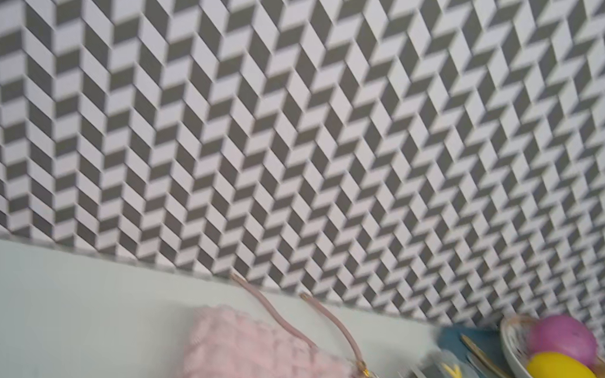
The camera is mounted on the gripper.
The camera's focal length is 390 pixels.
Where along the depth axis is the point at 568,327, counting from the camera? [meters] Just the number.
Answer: 0.606
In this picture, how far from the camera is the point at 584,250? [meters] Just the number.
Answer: 0.624
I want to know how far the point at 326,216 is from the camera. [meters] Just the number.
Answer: 0.505
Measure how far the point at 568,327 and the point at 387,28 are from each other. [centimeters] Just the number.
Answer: 47.2
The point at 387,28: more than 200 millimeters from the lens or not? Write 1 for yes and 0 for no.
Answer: 1
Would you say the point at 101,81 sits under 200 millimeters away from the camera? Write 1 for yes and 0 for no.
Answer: 0
